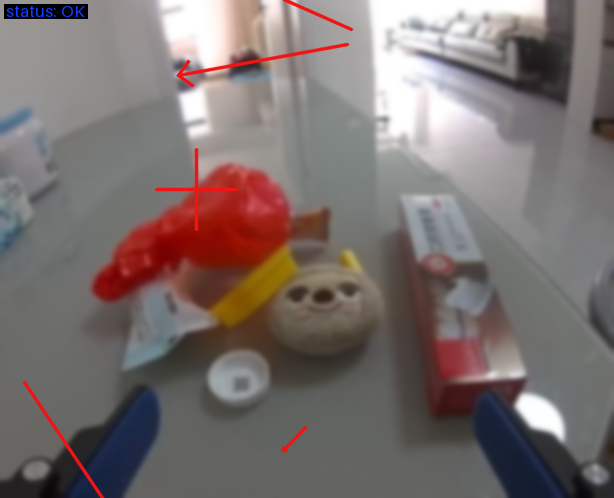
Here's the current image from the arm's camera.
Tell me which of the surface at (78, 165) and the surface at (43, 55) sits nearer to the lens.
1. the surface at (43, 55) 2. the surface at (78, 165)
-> 2
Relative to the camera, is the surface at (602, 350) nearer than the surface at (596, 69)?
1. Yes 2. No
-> 1
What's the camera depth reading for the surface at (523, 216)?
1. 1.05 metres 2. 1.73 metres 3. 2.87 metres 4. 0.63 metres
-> 2
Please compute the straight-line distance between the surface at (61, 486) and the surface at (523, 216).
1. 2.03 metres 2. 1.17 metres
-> 1
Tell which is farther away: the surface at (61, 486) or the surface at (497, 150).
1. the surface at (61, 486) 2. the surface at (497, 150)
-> 2
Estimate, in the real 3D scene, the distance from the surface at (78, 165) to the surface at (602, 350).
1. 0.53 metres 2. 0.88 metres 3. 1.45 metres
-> 2
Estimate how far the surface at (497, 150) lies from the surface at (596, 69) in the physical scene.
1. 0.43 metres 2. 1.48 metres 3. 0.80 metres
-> 2
